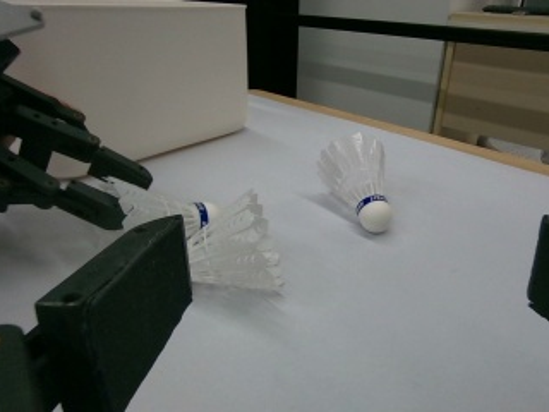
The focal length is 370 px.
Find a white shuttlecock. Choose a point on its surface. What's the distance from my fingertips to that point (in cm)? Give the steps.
Where the fingertips would meet: at (354, 227), depth ≈ 11.2 cm
White shuttlecock: at (352, 158), depth ≈ 30.2 cm
Ahead = object depth − fingertip depth = 30.2 − 11.2 = 19.0 cm
Right of the fingertips ≈ 1.3 cm
Down from the fingertips ≈ -4.4 cm
Straight-line distance = √(ahead² + right² + down²) = √(19.0² + 1.3² + (-4.4)²) = 19.5 cm
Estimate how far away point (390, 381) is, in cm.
17.7
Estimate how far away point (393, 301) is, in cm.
22.5
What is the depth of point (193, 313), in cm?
21.1
